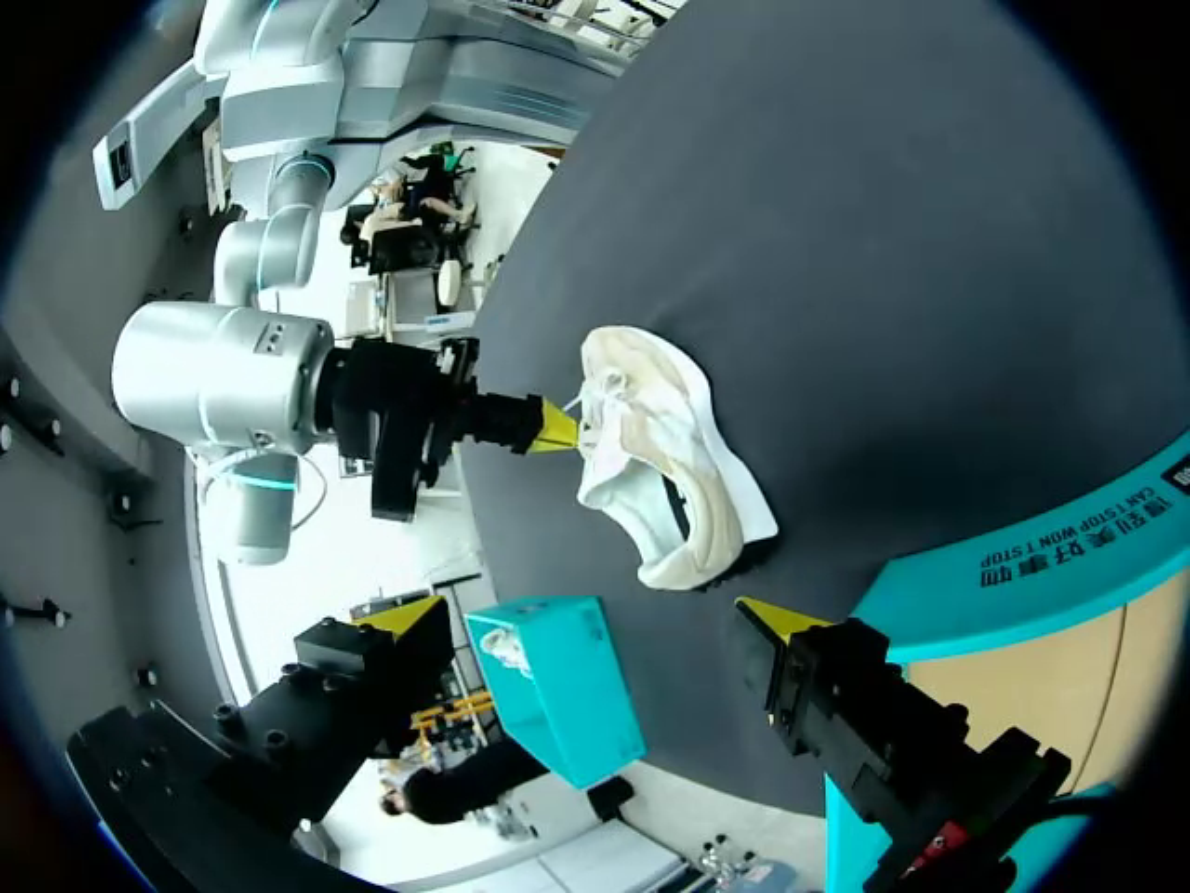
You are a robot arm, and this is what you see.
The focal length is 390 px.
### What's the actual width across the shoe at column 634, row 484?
5.4 in

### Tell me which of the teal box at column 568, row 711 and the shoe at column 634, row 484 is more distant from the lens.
the teal box

